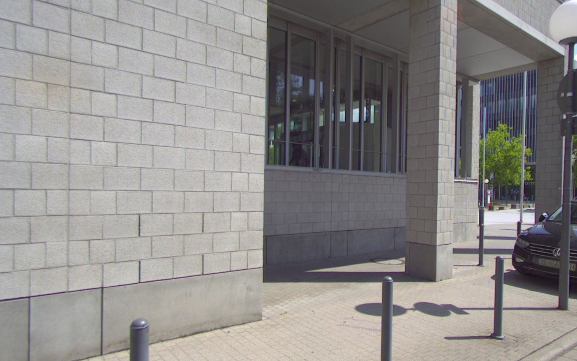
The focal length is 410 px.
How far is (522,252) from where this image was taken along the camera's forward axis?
655 centimetres

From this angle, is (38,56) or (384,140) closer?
(38,56)

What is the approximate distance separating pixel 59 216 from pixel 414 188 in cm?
527

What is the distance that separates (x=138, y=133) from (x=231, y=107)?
3.18ft

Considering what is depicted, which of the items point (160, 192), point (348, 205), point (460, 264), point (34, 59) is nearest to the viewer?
point (34, 59)

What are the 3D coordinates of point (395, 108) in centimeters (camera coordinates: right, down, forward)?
(265, -171, 991)

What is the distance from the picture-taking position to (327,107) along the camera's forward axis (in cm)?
858

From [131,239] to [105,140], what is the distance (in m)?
0.85

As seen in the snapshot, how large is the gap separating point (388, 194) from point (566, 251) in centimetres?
425

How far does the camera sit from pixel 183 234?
157 inches

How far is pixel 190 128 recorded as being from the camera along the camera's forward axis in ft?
13.3

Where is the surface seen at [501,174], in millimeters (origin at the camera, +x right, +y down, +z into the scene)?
(26268, -656, 48230)

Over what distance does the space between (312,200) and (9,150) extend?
5.69 m

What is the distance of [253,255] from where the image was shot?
293 inches

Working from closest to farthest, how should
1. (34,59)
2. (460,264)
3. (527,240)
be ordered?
(34,59) < (527,240) < (460,264)

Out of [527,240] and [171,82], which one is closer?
[171,82]

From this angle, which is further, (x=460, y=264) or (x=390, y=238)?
(x=390, y=238)

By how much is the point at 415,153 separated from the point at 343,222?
250 centimetres

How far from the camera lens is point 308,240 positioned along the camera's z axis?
8.18 m

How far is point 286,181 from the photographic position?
788cm

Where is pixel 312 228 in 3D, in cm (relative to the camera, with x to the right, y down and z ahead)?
(51, 94, 824)

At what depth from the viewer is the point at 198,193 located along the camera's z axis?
4112mm

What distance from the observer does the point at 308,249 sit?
26.7 ft
